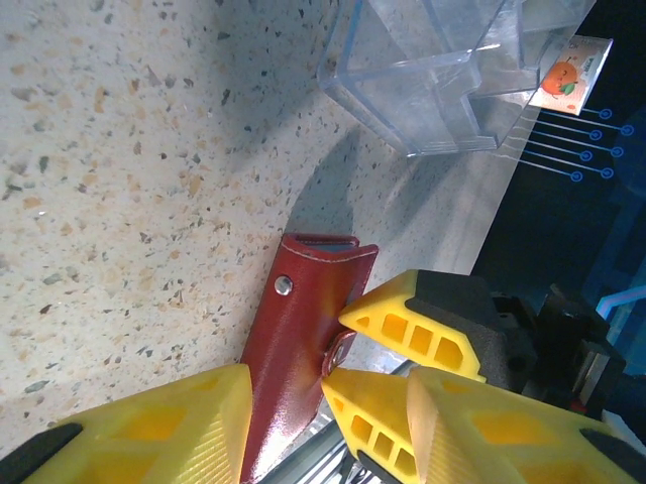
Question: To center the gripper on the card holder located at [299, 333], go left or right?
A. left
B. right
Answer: A. left

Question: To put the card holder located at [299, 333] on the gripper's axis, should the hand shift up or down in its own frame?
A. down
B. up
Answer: A. down

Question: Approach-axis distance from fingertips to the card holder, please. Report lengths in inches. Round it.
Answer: 2 in

